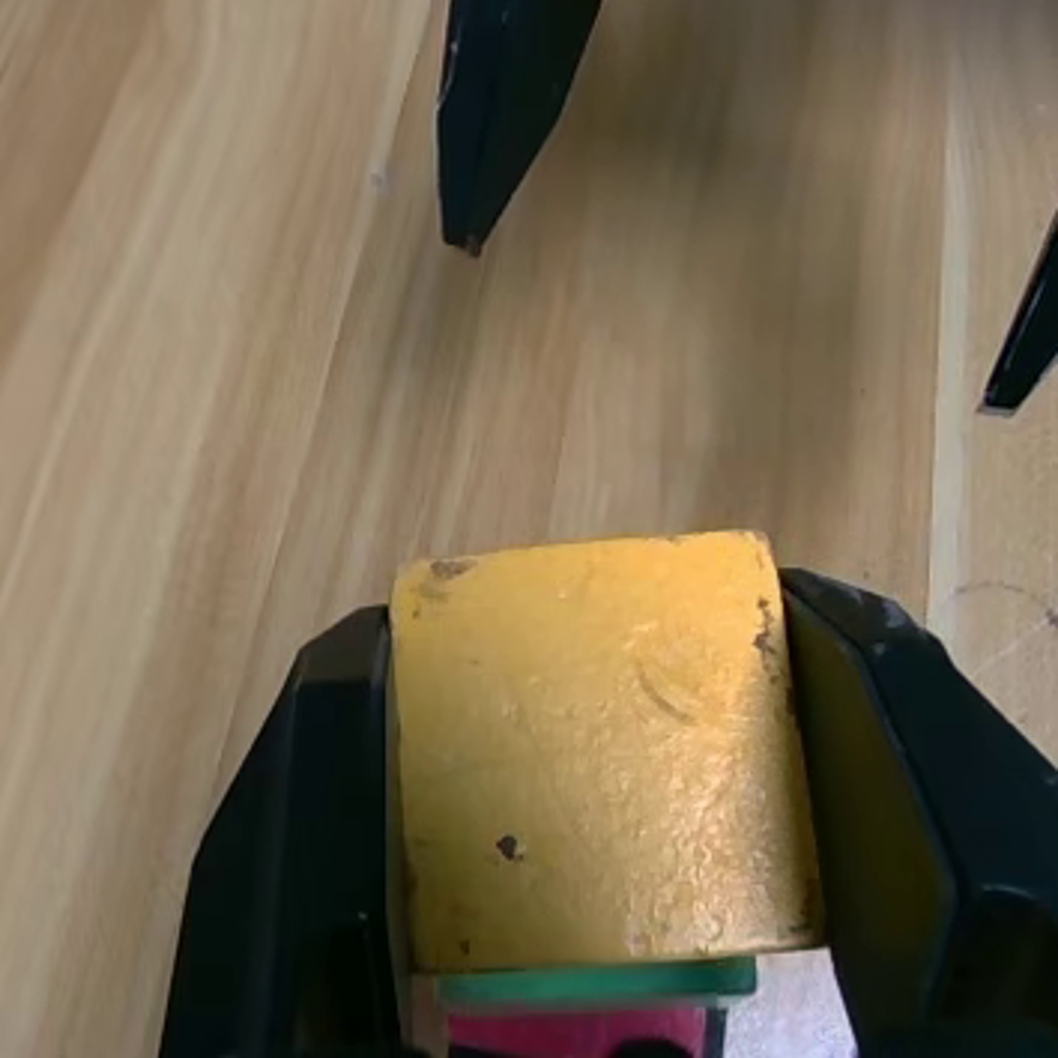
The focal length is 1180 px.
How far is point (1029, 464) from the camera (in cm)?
25.7
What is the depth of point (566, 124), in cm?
30.0
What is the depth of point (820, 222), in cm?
28.4
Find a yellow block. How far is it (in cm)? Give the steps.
Position in the image: (599, 745)
Edge pixels: (581, 546), (619, 960)
Size in pixels = √((619 - 581)² + (960 - 546)²) = 416 px
Real size ≈ 4.1 cm
Depth = focal length · real size / size in pixels = 1180 · 4.1 / 416 = 11.6 cm
